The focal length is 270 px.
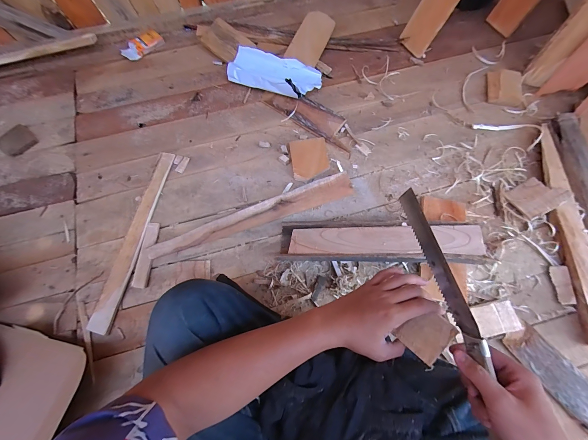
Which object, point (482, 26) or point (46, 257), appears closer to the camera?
point (46, 257)

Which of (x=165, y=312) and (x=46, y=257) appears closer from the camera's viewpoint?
(x=165, y=312)

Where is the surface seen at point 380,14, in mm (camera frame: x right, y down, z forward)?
(284, -675, 873)

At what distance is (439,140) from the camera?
2.272 ft

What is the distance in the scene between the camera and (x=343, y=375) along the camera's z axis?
374 millimetres

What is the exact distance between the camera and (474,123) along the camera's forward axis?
71.8 cm

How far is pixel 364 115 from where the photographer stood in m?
0.74

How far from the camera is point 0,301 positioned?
59.6 cm

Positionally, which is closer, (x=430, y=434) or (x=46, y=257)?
(x=430, y=434)

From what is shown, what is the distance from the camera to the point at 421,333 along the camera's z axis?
1.121 feet

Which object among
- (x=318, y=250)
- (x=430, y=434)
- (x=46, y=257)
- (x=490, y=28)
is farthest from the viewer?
(x=490, y=28)

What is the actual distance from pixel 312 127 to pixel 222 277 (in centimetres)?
45.1

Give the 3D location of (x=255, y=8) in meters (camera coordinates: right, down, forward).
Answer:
(-0.124, -0.677, 0.849)

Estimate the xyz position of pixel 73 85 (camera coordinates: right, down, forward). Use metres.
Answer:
(-0.631, -0.385, 0.759)

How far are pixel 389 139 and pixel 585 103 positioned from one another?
0.50 m

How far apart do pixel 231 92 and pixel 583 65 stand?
2.974 ft

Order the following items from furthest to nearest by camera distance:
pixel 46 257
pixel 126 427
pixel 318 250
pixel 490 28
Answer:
pixel 490 28 > pixel 46 257 > pixel 318 250 > pixel 126 427

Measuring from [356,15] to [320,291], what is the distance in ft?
3.00

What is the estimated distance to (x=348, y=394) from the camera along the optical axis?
0.36 metres

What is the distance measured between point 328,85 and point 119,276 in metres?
0.74

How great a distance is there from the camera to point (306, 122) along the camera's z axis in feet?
2.37

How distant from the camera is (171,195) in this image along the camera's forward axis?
669 mm

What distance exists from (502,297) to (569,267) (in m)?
0.16
